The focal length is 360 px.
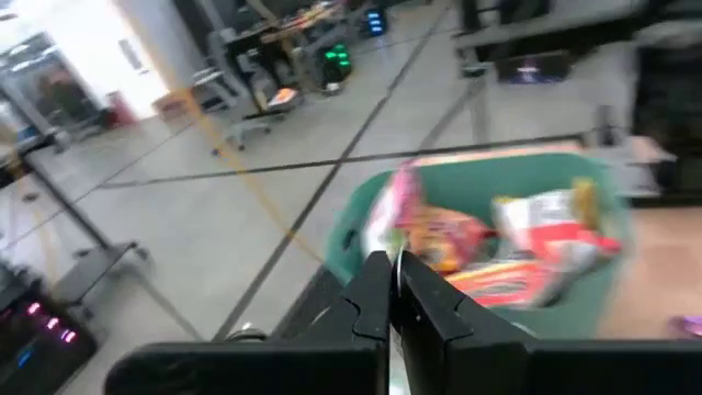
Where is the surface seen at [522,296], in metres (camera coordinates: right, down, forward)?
(0.130, 0.074, 0.273)

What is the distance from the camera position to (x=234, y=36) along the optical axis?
370.7 cm

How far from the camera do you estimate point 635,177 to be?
1.471 ft

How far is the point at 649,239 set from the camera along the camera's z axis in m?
0.396

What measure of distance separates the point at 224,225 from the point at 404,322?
8.620ft

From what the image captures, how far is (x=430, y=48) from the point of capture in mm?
4441

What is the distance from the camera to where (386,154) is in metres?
2.616

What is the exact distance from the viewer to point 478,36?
779 mm

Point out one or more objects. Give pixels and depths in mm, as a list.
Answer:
- packets (507, 283): 281 mm

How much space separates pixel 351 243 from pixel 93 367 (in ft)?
6.814

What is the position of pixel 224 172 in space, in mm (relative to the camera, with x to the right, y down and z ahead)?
(-1230, -268, 3370)

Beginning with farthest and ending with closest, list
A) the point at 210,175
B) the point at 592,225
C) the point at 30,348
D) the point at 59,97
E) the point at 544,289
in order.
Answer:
the point at 59,97 → the point at 210,175 → the point at 30,348 → the point at 592,225 → the point at 544,289

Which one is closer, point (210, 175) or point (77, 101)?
point (210, 175)

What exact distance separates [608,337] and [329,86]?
4.265 meters

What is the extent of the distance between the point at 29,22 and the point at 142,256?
185.11 inches

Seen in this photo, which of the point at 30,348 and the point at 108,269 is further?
the point at 108,269

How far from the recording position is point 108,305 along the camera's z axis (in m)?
2.199

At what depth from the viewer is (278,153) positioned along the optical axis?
3327 millimetres
